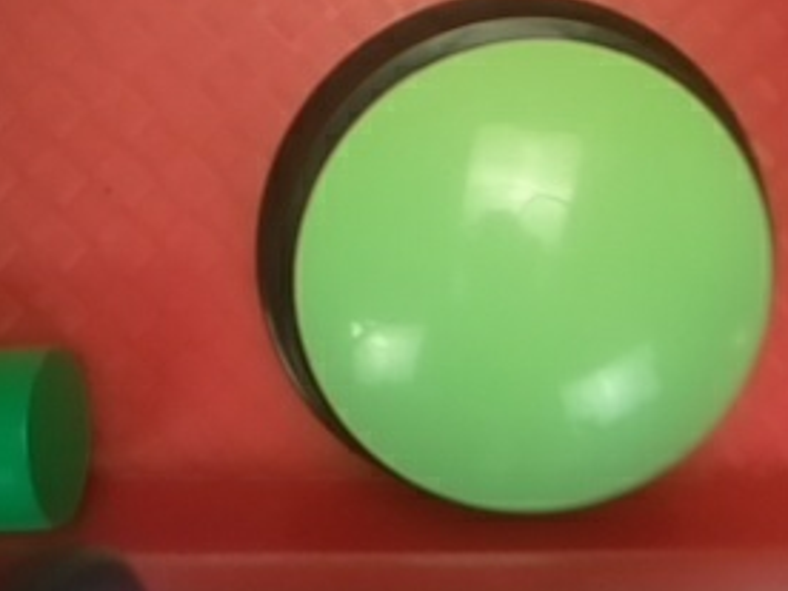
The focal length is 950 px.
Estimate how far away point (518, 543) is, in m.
0.171
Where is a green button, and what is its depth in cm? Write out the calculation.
Location: (535, 275)
Edge pixels: (295, 274), (772, 274)
Size in pixels = 772 - 295 = 477 px
Real size: about 7.2 cm
Distance from the camera = focal length * real size / size in pixels = 950 * 7.2 / 477 = 14.3 cm
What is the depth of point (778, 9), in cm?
17.3
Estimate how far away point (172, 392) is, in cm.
17.0
